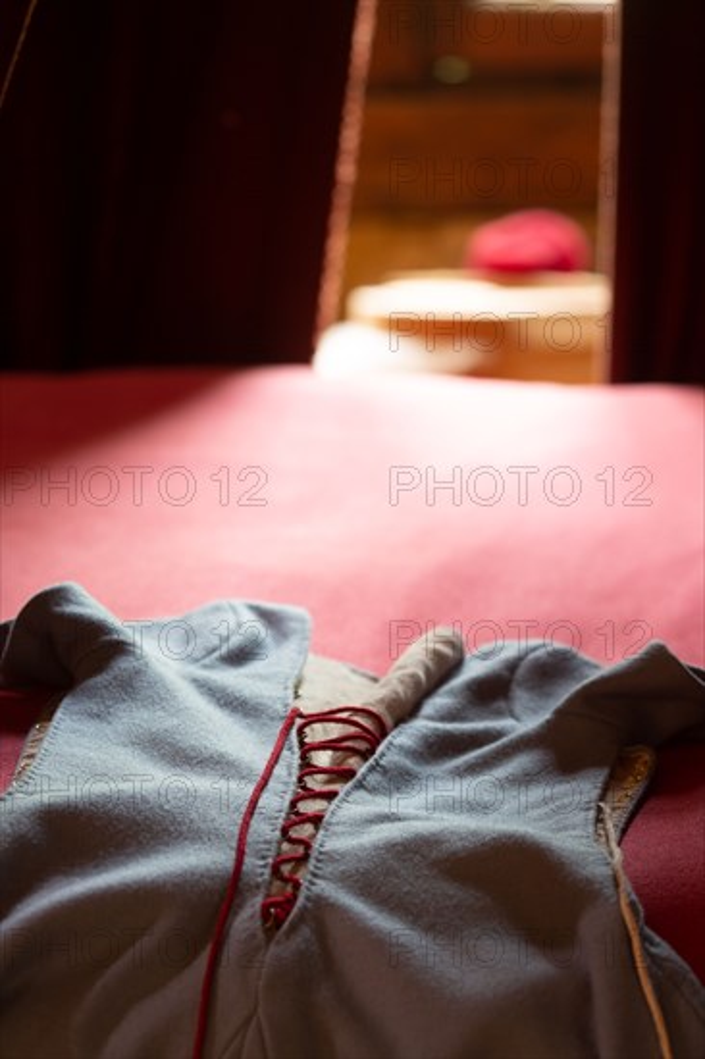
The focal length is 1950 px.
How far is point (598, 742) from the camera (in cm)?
122.8
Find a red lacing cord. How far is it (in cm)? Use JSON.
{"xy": [316, 794], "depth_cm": 119.6}
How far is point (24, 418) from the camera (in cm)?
172.8
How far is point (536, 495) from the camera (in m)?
1.597
